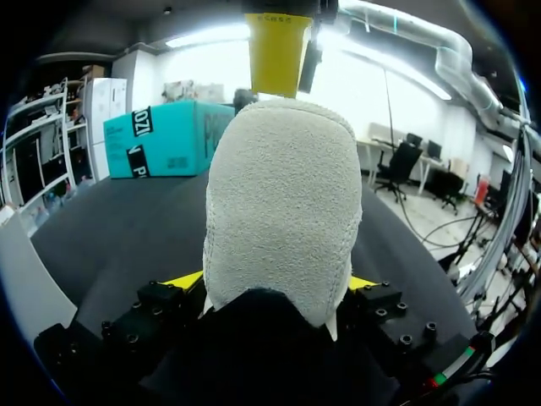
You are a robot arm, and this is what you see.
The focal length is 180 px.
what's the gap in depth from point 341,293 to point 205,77 ~238 cm.
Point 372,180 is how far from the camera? ~267 cm.
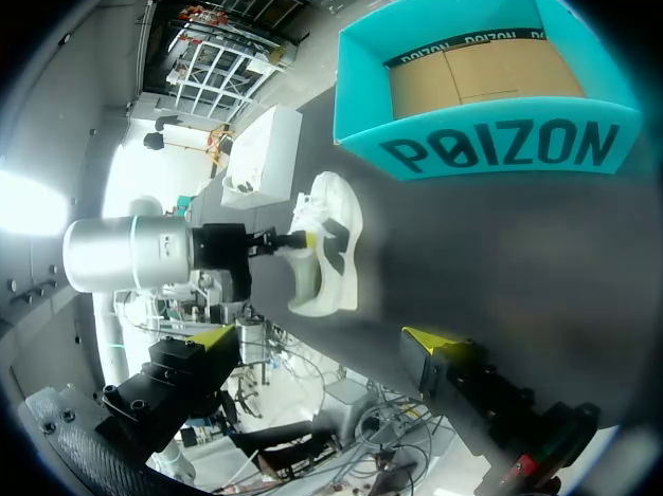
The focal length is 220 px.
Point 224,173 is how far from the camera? ~122 cm.
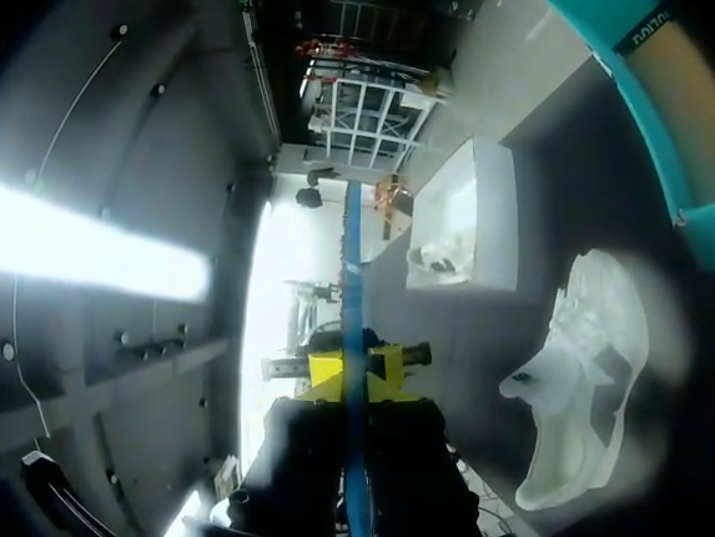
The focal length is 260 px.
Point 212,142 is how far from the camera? ~311 cm.
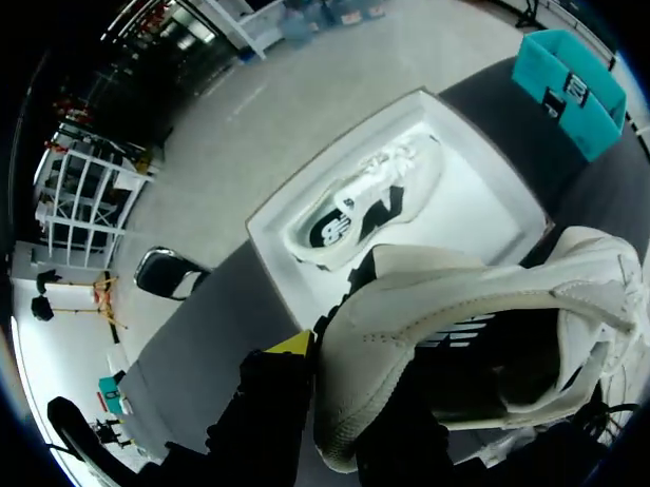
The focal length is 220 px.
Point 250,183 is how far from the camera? ~156 cm.
